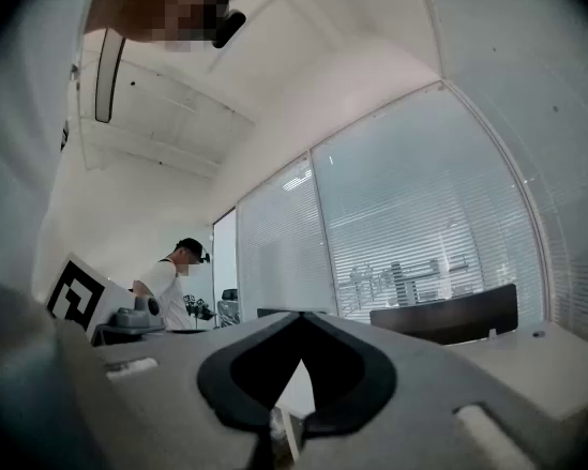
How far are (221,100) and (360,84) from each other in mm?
1743

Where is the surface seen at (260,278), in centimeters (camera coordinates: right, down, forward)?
(-31.0, 40.8, 147.2)

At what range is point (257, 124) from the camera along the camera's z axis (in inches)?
76.49

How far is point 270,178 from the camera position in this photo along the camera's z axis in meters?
1.578

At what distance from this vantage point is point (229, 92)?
1.616 meters

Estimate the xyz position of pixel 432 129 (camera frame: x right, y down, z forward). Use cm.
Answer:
(80.4, -62.2, 65.4)

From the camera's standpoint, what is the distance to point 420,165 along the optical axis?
71.1 centimetres

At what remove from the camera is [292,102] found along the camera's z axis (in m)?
1.528

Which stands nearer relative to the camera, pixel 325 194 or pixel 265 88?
pixel 325 194

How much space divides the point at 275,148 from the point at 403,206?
1.367 meters

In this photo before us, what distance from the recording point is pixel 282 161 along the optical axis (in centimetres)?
147.7

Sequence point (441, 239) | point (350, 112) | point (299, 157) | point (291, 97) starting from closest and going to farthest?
point (441, 239)
point (350, 112)
point (299, 157)
point (291, 97)

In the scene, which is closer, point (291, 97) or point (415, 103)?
point (415, 103)

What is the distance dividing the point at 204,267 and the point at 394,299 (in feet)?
7.733

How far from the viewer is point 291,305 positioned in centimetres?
120.0

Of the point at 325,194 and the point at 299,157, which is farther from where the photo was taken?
the point at 299,157

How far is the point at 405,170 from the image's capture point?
0.768 metres

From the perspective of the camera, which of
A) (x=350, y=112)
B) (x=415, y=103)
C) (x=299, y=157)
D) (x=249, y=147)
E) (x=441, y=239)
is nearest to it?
(x=441, y=239)

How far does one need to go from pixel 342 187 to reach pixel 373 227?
35.0cm

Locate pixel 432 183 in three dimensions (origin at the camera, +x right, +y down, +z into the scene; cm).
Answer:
(72.8, -27.0, 66.7)

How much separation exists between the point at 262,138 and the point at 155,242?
197.2cm

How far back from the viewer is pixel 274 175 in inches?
60.51

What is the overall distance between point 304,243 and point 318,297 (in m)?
0.395
